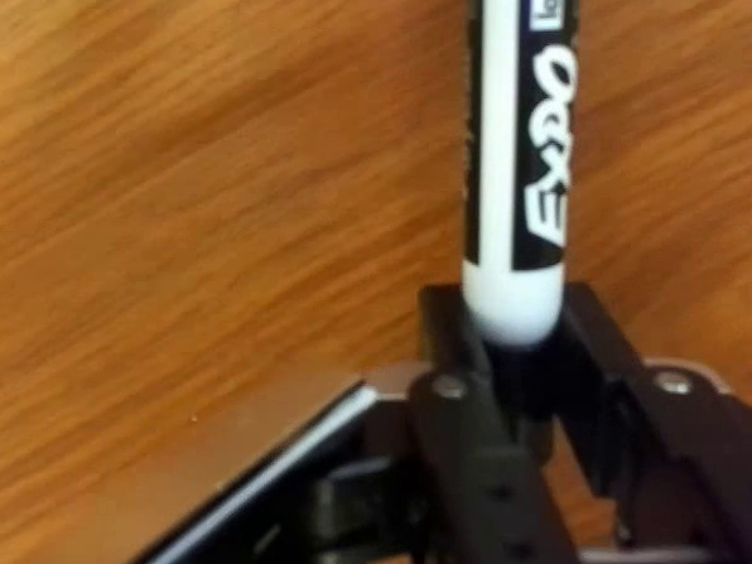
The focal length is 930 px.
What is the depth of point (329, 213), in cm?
20.1
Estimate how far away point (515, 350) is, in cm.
15.4
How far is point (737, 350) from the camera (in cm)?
20.8
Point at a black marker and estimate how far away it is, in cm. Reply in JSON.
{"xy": [530, 64], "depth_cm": 13.4}
